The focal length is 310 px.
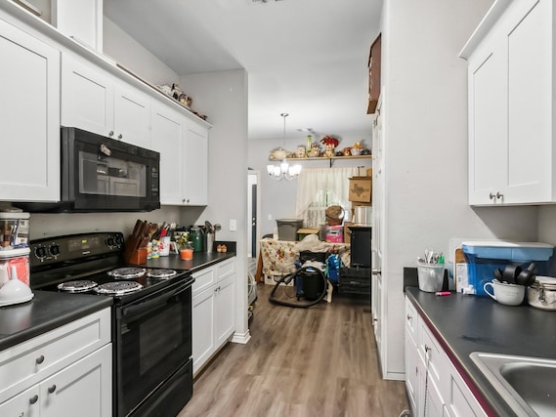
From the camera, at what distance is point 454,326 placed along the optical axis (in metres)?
1.32

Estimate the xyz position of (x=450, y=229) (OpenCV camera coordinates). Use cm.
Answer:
(107, 13, 197)

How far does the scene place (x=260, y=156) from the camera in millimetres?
6589

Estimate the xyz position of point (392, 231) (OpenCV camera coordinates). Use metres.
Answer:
(0.74, 0.15, 2.06)

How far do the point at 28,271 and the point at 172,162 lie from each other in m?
1.34

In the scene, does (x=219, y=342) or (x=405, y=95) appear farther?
(x=219, y=342)

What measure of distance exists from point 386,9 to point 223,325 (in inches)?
107

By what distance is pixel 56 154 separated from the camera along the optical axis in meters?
1.51

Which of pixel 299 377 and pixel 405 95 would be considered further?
pixel 299 377

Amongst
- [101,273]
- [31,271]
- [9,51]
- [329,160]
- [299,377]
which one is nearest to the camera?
[9,51]

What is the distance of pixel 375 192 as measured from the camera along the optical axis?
2.95 meters

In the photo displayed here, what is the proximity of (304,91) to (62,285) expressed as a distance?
329cm

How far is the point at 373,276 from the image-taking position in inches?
123

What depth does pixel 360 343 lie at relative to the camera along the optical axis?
3.07m

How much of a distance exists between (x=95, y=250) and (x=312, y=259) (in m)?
3.28

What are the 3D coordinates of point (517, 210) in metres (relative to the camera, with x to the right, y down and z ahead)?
(1.39, 0.01, 1.87)

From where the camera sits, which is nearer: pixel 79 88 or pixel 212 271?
pixel 79 88

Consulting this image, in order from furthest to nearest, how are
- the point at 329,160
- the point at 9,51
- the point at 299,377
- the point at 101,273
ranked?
the point at 329,160
the point at 299,377
the point at 101,273
the point at 9,51

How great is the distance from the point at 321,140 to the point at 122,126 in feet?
15.1

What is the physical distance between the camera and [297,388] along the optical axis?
2.29 m

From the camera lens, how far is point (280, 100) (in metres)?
4.22

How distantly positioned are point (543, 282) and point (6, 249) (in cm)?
249

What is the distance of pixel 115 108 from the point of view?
76.1 inches
